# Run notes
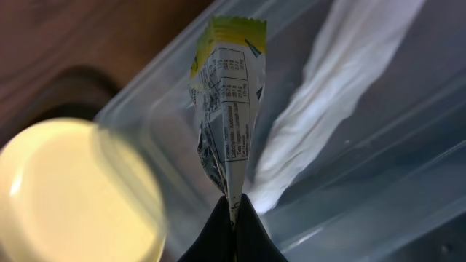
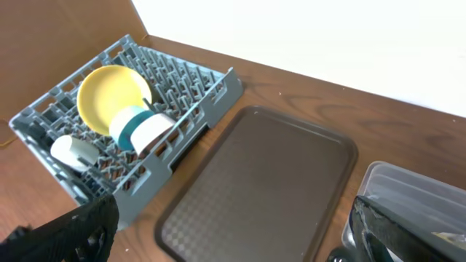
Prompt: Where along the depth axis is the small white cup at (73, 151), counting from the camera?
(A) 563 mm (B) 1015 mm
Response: A

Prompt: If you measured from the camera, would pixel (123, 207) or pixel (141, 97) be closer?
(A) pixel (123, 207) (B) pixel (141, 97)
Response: A

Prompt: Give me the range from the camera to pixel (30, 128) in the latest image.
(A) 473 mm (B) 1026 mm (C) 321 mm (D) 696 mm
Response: D

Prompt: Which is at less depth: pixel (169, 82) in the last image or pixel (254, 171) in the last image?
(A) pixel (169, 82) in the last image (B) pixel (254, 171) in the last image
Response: B

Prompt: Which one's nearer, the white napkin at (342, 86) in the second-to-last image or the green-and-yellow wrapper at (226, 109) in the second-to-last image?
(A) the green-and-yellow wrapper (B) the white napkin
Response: A

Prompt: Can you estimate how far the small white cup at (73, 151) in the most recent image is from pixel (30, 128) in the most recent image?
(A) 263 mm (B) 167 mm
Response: A

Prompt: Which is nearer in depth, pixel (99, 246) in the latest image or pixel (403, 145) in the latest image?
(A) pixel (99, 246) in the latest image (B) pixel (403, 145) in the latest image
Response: A

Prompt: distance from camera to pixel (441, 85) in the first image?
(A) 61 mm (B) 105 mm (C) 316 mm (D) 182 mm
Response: D

